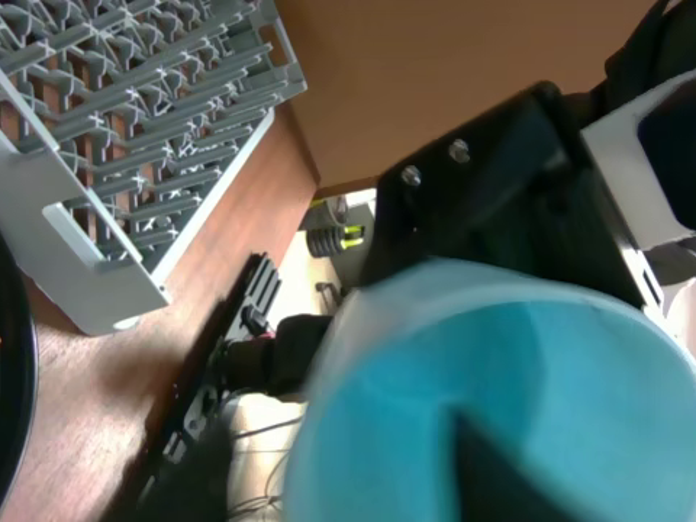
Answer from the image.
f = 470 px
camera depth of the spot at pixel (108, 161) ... 440 millimeters
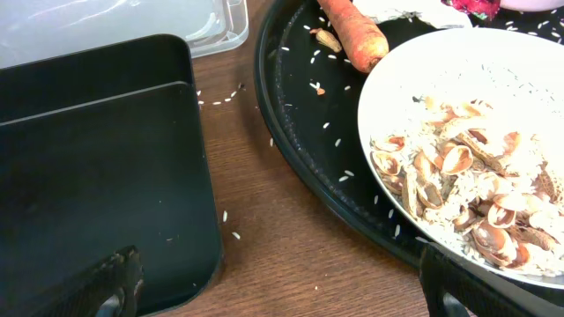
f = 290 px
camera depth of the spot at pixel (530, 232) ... 156 millimeters
